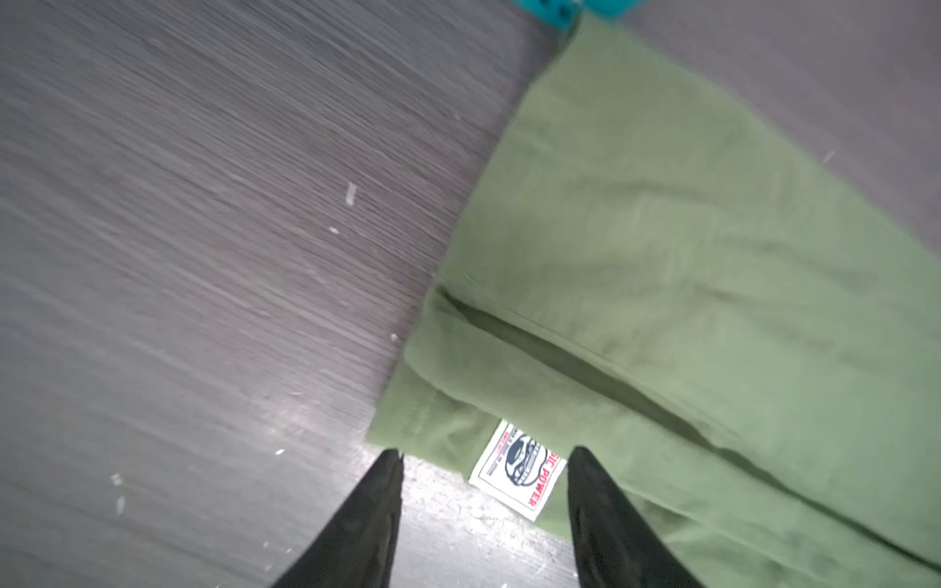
> How far should the jaws open to grab the white sewn label?
4.0 cm
